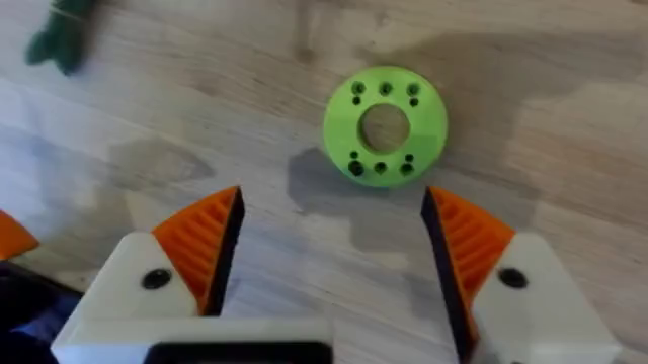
Q: check: width of the lime-green disc < 7 inches?
A: No
B: Yes
A: B
Q: Say the depth of the lime-green disc.
A: 46.2 inches
B: 10.1 inches
C: 4.7 inches
D: 21.6 inches
A: B
